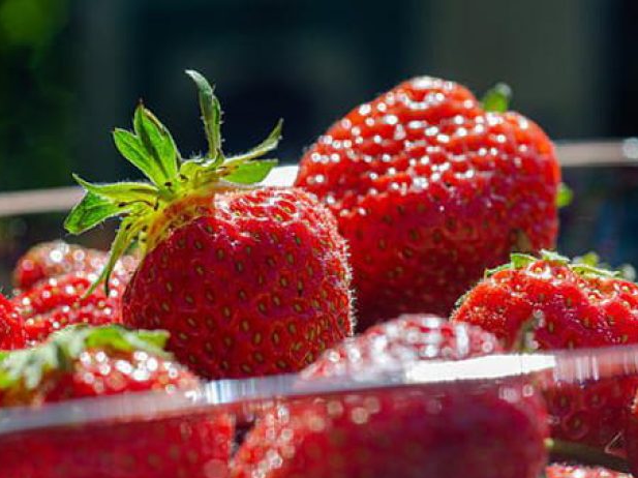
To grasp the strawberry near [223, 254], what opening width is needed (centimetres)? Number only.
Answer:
3.1
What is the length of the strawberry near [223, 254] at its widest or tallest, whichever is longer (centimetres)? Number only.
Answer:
4.5
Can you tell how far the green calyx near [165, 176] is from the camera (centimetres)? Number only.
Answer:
31.2
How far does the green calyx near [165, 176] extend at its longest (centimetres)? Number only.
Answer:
3.5
